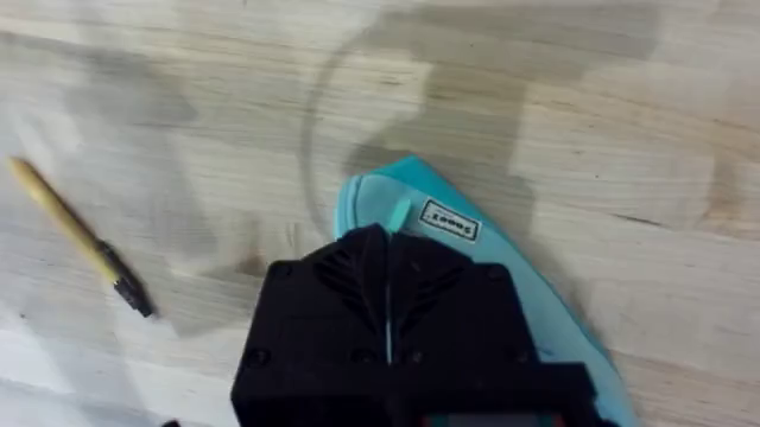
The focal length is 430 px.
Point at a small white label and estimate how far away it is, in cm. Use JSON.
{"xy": [439, 217], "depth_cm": 24.0}
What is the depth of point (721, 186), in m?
0.26
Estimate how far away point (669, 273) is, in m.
0.28
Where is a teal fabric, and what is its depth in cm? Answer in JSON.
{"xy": [405, 183], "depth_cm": 24.7}
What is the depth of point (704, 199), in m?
0.26
